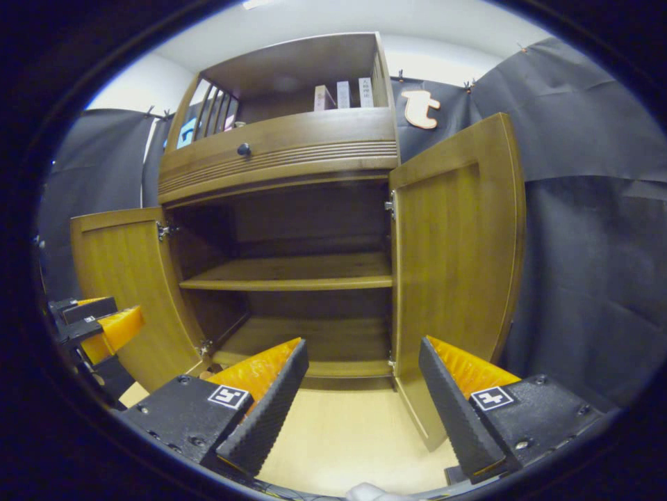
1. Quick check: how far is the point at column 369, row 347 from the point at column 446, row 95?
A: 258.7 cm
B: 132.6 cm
B: 132.6 cm
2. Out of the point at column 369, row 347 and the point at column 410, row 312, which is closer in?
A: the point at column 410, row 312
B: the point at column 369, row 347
A: the point at column 410, row 312
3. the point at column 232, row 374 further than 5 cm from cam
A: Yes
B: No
A: Yes
